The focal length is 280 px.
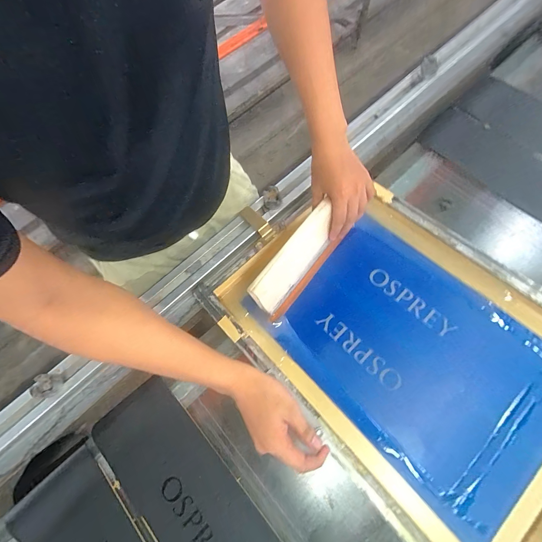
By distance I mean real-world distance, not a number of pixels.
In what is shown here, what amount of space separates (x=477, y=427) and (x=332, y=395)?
195 mm

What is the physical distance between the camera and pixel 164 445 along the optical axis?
17.35 inches

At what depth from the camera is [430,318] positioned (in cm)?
45.4

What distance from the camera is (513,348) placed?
0.42 m

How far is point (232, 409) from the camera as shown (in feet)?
1.48

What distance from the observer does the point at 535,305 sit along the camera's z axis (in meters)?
0.42

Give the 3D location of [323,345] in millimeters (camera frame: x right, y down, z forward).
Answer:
(87, 123, 461)

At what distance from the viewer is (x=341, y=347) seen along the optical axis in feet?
1.50

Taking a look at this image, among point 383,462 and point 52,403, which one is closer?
point 383,462

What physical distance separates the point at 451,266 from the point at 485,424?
0.24 metres

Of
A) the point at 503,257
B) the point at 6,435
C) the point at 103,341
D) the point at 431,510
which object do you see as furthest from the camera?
the point at 503,257

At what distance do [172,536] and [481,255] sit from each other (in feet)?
2.07

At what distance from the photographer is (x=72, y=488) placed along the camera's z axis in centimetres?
42.1

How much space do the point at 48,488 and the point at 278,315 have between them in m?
0.44

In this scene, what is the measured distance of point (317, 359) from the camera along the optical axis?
0.45 metres

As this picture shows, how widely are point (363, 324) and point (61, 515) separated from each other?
1.773ft

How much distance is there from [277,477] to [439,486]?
0.22m

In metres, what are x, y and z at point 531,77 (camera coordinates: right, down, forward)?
(0.654, -0.486, 0.703)

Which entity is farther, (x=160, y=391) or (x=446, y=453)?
(x=160, y=391)

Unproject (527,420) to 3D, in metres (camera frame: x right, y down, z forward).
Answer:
(0.346, 0.202, 0.384)

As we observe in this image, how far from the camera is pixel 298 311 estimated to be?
19.13 inches

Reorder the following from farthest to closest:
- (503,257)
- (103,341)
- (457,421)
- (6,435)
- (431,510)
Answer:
1. (503,257)
2. (6,435)
3. (457,421)
4. (431,510)
5. (103,341)

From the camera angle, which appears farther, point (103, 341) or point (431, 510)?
point (431, 510)
